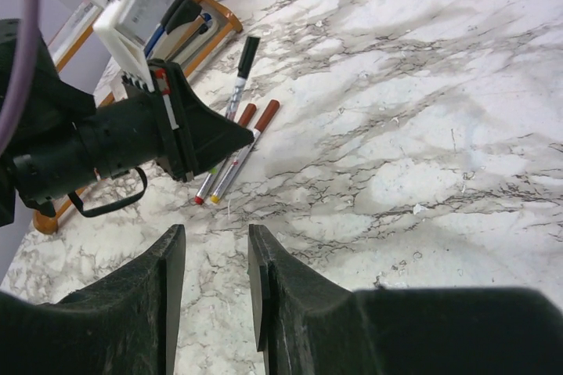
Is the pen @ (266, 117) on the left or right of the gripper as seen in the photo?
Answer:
I'm going with right.
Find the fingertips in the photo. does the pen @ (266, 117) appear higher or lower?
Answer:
In the photo, the pen @ (266, 117) appears higher than the fingertips.
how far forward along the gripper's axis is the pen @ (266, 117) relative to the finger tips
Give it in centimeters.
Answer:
Approximately 24.1 cm.
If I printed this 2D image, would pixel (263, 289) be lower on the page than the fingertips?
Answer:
Yes.
